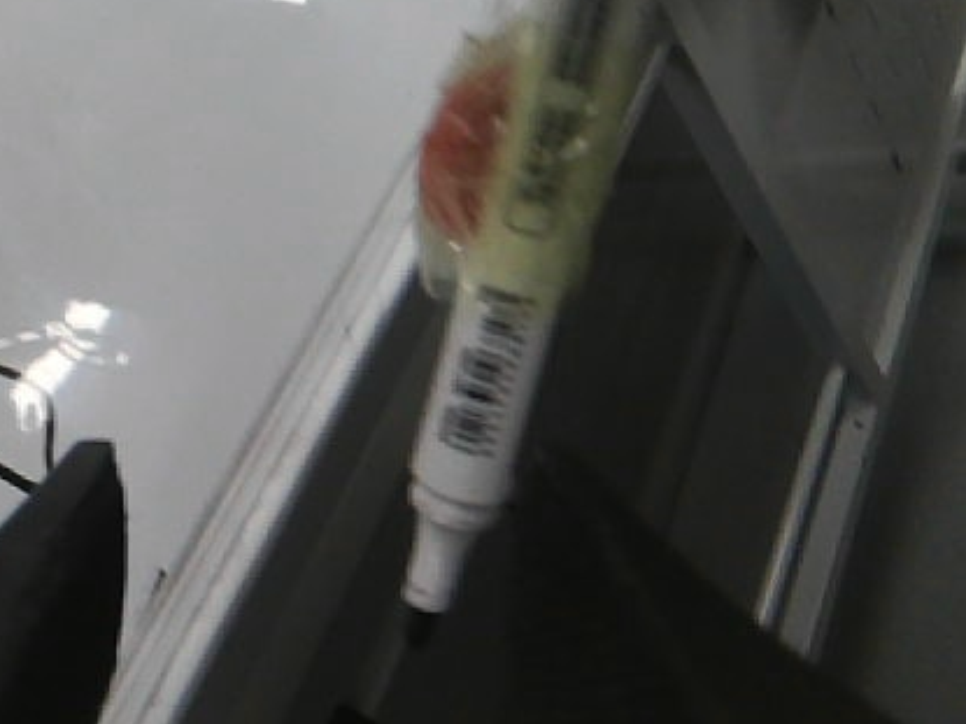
1. What's the spacing between the jaw tips and the marker near (580, 40)? A rough figure will do. Reply in plain English.
7 centimetres.
